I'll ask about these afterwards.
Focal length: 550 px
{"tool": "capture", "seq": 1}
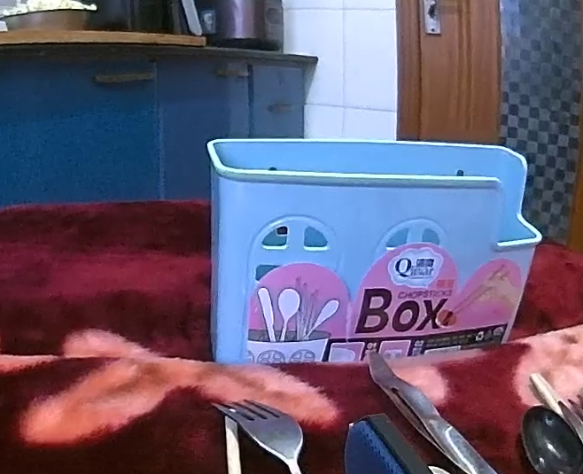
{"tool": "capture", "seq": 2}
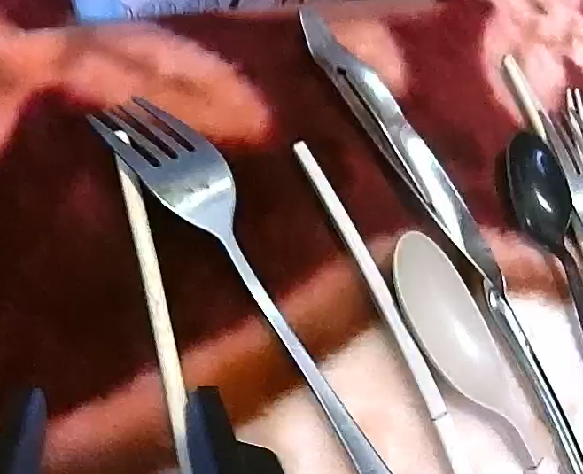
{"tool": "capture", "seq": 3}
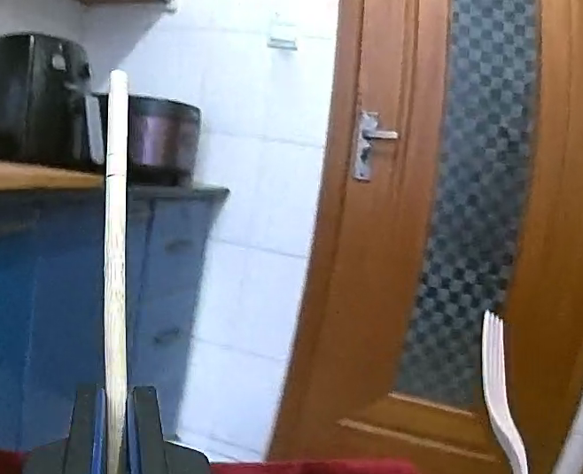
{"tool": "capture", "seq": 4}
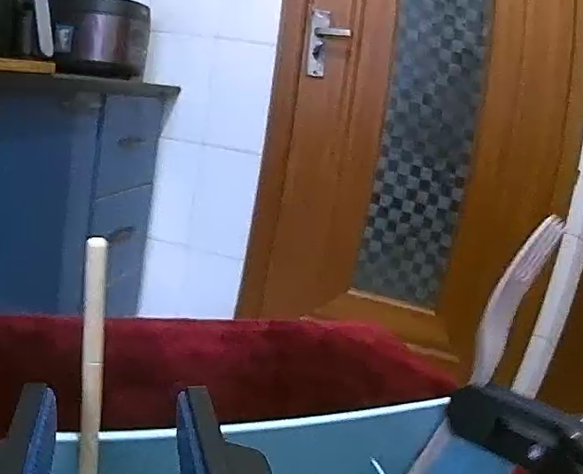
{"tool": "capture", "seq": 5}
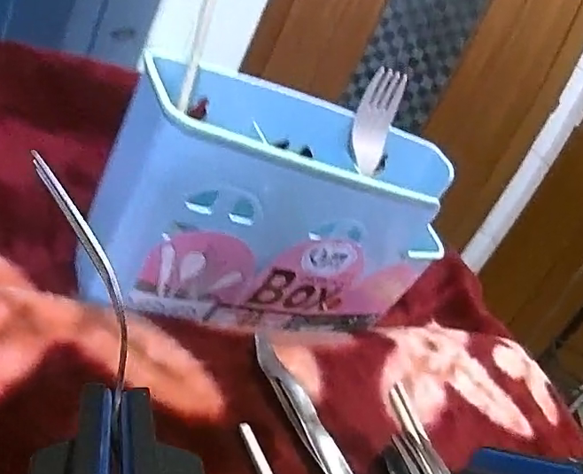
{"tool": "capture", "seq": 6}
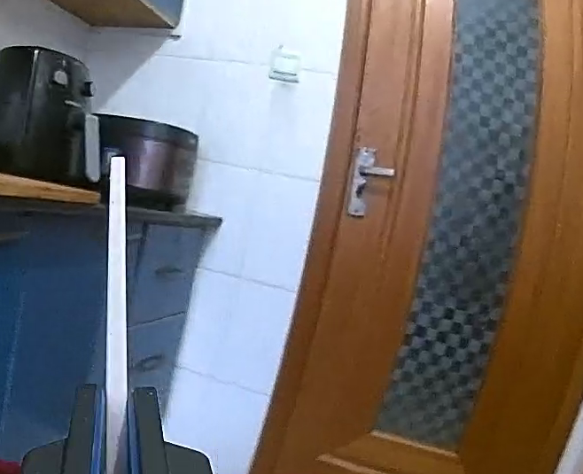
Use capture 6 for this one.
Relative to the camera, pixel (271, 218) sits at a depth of 58 inches.
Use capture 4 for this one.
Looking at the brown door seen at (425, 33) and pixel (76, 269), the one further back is the brown door seen at (425, 33).
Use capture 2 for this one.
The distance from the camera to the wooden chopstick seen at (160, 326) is 5 inches.
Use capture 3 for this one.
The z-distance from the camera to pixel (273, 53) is 57 inches.
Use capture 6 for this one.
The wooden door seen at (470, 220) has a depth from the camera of 55 inches.
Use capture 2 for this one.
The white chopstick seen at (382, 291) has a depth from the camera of 6 inches.
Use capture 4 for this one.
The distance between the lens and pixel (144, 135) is 53 inches.
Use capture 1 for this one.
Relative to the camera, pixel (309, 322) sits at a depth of 11 inches.
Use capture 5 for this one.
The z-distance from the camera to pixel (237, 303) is 11 inches.
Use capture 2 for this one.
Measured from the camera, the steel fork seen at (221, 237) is 6 inches away.
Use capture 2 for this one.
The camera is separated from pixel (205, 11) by 8 inches.
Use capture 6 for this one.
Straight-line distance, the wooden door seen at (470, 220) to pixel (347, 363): 20 inches.
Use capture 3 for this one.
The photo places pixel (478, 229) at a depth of 55 inches.
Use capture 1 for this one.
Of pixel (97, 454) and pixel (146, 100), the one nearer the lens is pixel (97, 454).
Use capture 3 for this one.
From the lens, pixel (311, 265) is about 58 inches away.
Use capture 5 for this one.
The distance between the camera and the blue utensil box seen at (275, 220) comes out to 9 inches.
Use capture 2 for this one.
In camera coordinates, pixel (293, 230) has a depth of 6 inches.
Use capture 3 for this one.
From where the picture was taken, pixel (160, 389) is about 55 inches away.
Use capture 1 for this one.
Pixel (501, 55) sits 56 inches from the camera.
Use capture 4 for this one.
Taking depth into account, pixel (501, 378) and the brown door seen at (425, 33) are 38 inches apart.
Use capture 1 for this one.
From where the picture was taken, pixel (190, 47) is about 39 inches away.
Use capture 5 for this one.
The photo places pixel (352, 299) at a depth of 12 inches.
